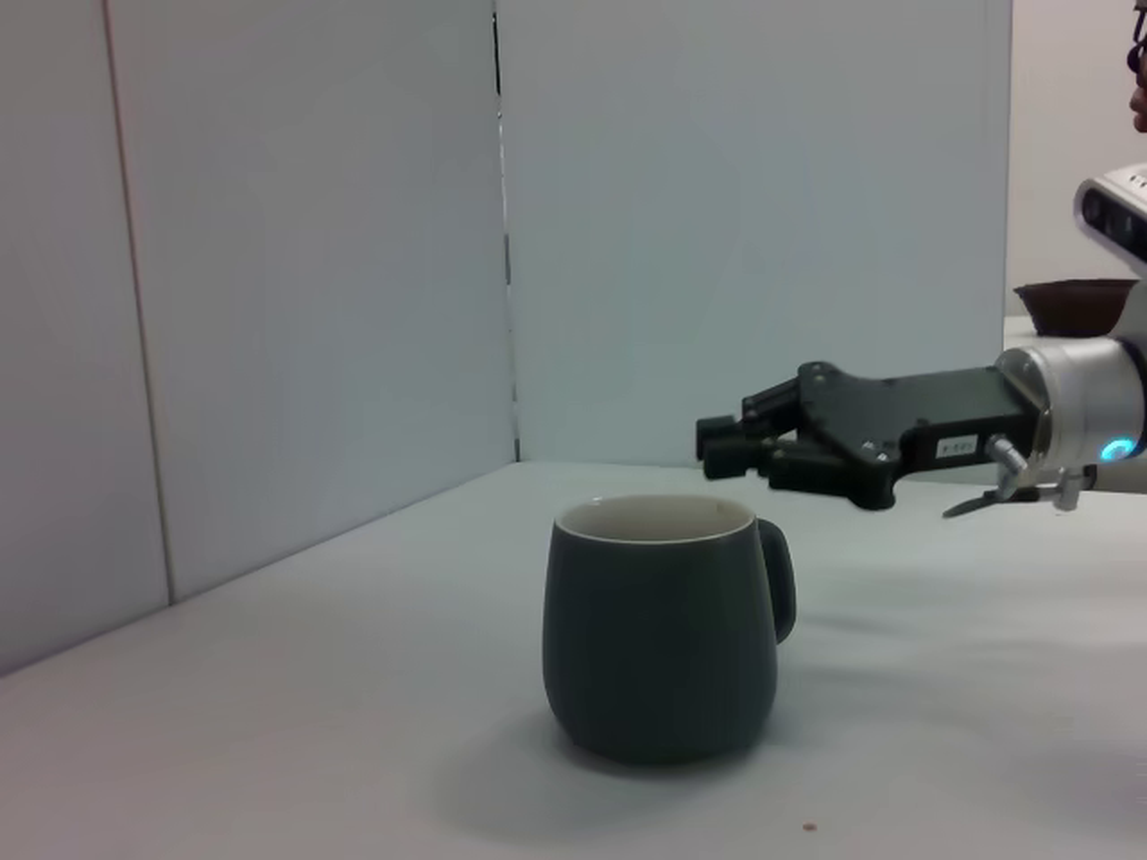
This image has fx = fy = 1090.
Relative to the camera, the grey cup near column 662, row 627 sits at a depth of 39.8 cm.
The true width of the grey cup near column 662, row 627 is 9.1 cm.
